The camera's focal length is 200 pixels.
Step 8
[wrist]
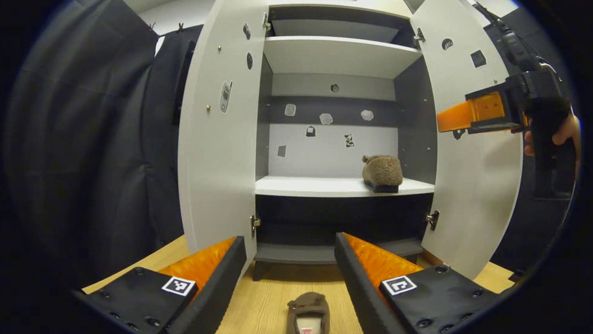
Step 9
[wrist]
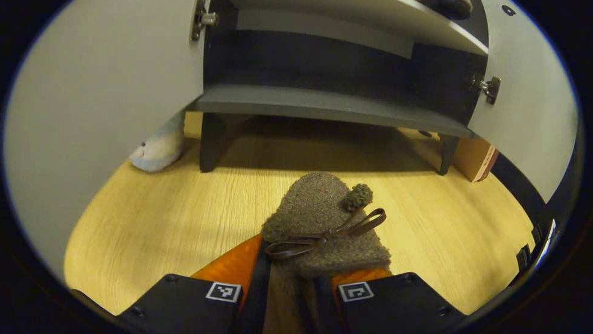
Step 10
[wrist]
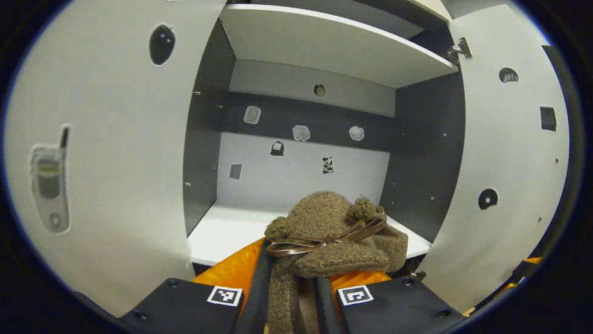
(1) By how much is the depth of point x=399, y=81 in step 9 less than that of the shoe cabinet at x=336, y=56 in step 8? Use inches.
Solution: 4.3 inches
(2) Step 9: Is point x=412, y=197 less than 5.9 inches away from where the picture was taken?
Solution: No
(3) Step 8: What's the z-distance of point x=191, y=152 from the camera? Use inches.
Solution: 6.8 inches
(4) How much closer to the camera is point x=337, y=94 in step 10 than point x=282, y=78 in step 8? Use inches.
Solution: 8.0 inches
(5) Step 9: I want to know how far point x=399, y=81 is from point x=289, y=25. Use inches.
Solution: 12.3 inches
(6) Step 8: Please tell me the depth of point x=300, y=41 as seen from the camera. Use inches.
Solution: 16.8 inches
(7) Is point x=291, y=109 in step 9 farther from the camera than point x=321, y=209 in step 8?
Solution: No
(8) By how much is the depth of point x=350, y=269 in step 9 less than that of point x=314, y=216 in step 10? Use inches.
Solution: 1.5 inches
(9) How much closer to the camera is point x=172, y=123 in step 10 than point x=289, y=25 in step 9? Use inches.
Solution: 4.0 inches
